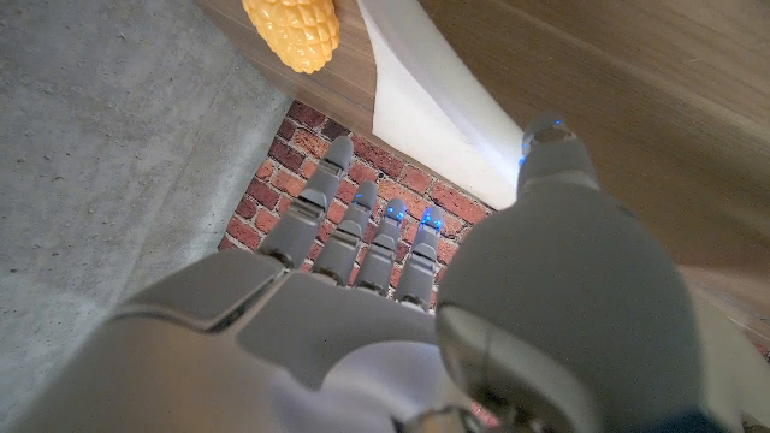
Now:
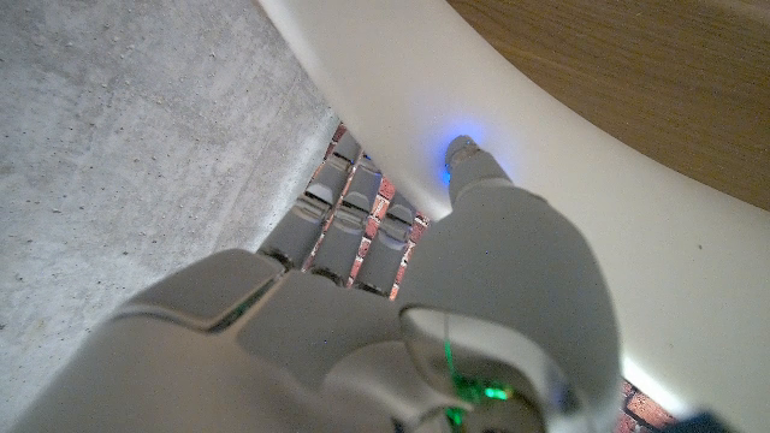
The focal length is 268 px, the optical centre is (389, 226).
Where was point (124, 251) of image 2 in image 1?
[12, 269]
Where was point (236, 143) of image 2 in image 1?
[160, 138]
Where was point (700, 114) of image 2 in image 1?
[600, 145]
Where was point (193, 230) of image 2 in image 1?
[109, 237]
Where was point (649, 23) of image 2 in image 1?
[557, 66]
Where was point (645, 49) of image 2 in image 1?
[556, 87]
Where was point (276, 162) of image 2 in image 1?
[212, 158]
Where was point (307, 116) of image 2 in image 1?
[247, 107]
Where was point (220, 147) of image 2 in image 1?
[140, 143]
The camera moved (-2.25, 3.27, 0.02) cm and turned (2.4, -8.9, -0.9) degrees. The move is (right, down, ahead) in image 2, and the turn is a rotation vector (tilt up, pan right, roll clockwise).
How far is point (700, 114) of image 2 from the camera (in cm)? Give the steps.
In image 1: (600, 145)
Lens distortion: small, but non-square pixels can throw off triangulation
Depth by eye ≈ 26.0 cm
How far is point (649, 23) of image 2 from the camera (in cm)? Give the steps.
In image 1: (557, 66)
Lens distortion: small, but non-square pixels can throw off triangulation
Depth by eye ≈ 21.9 cm
